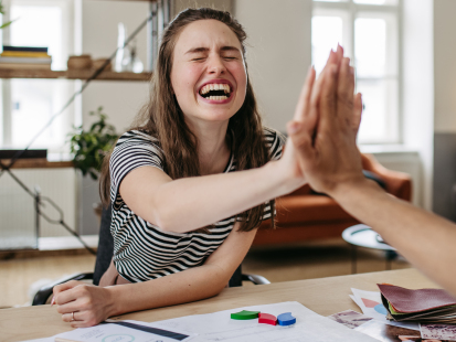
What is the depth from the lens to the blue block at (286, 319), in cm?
100.8
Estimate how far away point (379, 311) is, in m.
1.13
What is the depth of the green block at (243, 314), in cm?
104.0
